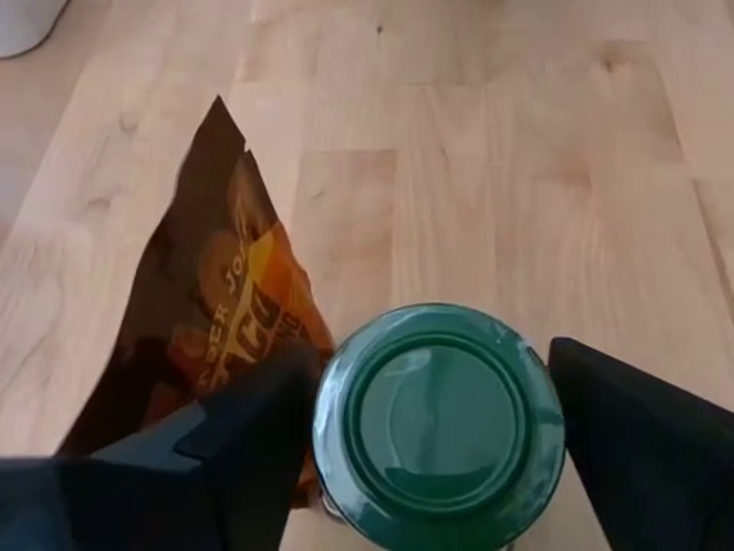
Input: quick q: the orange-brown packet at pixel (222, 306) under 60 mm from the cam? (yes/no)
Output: No
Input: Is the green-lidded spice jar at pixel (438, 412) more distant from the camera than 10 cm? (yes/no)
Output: No
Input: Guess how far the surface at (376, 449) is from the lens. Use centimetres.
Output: Roughly 8.3 cm
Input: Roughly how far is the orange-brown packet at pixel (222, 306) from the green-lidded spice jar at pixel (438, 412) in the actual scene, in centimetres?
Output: Roughly 5.2 cm
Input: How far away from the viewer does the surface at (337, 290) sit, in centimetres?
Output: Roughly 21.5 cm
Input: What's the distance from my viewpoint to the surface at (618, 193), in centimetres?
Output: Roughly 22.5 cm
